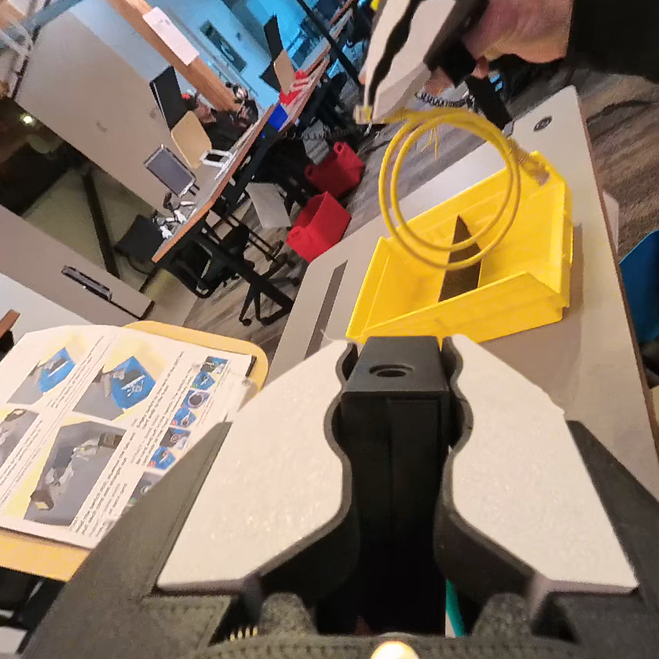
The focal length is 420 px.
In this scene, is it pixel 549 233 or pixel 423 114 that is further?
pixel 549 233

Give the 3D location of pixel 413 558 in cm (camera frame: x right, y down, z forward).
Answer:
(2.0, 5.4, 9.3)

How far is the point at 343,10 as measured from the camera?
5344 mm

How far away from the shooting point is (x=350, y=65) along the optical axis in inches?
165.07

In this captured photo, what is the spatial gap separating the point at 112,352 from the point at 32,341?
7.24 inches

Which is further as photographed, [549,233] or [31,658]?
[549,233]

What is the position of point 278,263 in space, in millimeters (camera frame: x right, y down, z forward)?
(-401, -543, 3879)

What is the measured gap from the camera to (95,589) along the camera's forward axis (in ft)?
0.209

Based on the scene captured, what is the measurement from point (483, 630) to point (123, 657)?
0.151ft

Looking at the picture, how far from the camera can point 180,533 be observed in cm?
7.0

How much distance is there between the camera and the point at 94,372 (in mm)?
640

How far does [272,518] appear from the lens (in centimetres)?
7.0

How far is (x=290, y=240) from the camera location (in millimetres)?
3330

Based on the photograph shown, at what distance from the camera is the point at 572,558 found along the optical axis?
0.056m

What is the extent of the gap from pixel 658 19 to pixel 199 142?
121.94 inches

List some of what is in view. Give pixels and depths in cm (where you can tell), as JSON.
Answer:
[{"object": "yellow bin", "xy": [473, 304], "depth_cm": 48.0}, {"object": "cord", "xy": [451, 189]}, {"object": "black switch", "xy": [394, 397], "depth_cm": 8.9}, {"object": "grey table", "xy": [599, 391], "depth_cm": 38.3}]

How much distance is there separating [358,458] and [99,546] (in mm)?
48

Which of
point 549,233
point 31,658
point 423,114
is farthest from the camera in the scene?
point 549,233
